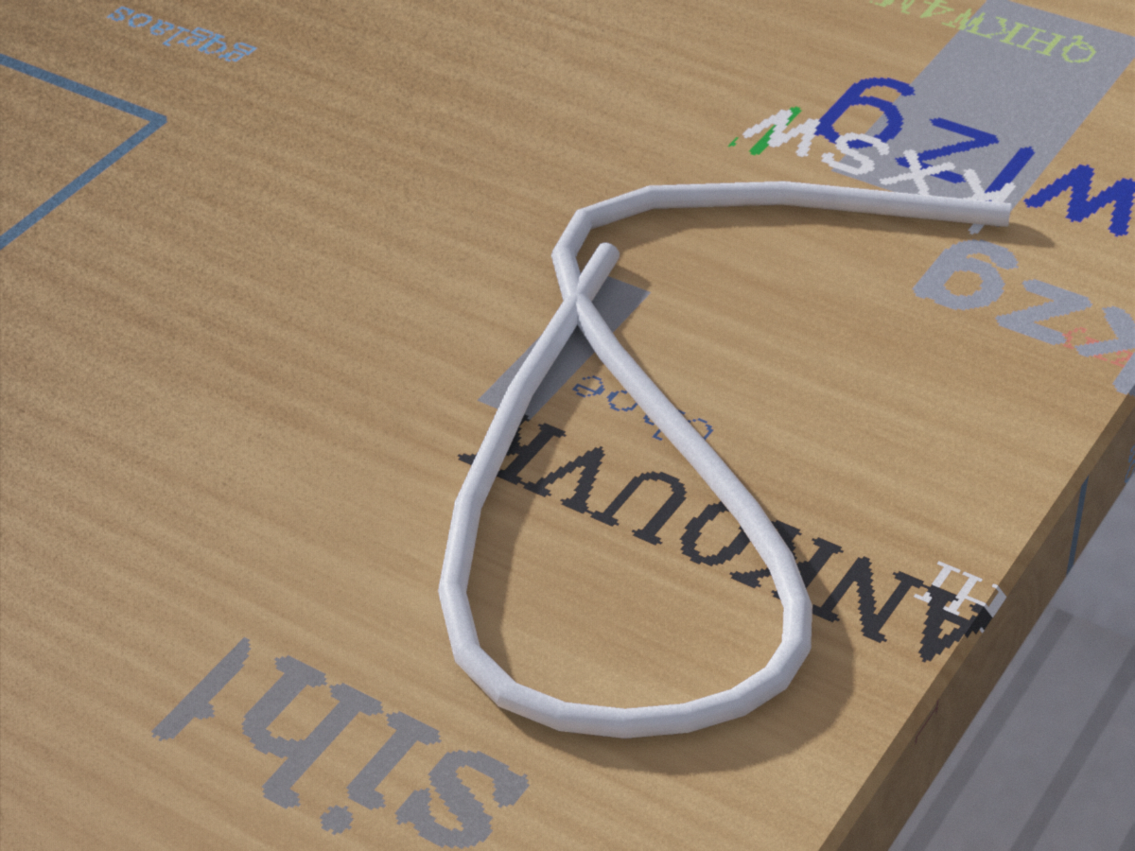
The spot at (749, 135) is how far from the camera? (in meters) Digits only. 0.505
Give the depth of the spot at (835, 118) relative to the camera. (in meters) Digits only. 0.508
Does the spot at (747, 199) lie beyond 0.31 m of the camera? Yep.
